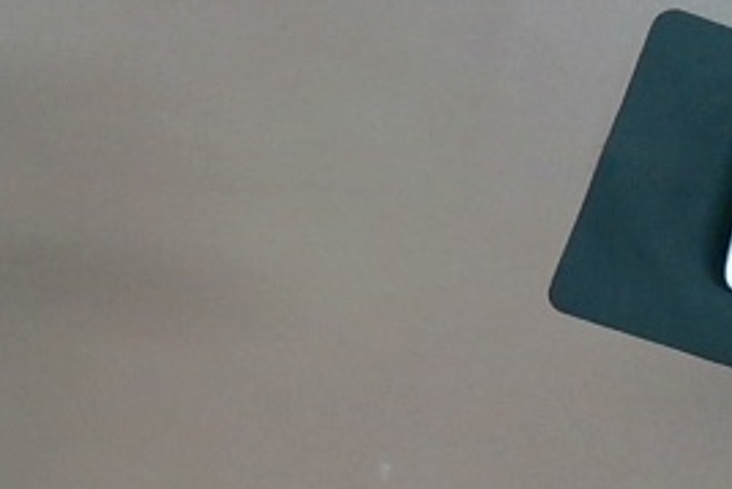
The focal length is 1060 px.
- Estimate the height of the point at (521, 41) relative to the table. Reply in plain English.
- Relative to the table, the height of the point at (521, 41) is 0.000m.
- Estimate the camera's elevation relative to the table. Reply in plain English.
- The lens's height over the table is 0.523m.
